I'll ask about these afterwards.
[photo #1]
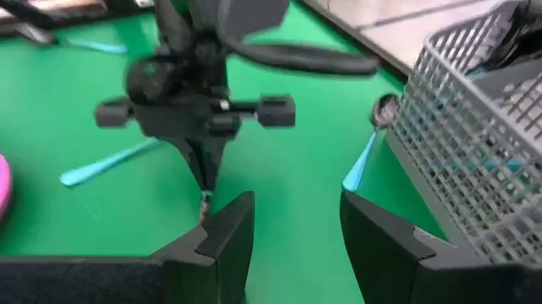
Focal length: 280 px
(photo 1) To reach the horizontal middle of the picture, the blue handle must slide right.
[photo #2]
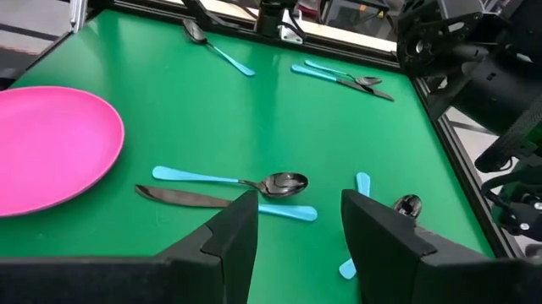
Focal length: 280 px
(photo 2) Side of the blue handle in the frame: left.
